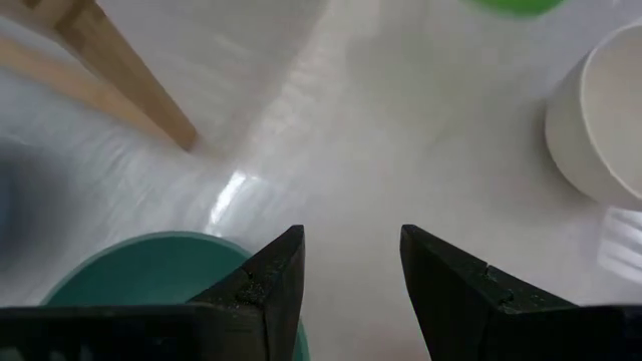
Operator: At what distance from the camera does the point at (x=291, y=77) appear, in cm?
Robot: 29.6cm.
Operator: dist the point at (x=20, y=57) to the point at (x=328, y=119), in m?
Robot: 0.244m.
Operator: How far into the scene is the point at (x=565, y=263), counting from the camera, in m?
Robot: 0.296m.
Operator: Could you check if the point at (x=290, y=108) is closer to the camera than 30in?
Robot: Yes.
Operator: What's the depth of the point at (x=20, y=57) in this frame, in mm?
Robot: 247mm.
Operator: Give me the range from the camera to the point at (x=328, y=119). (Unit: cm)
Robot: 29.2cm.
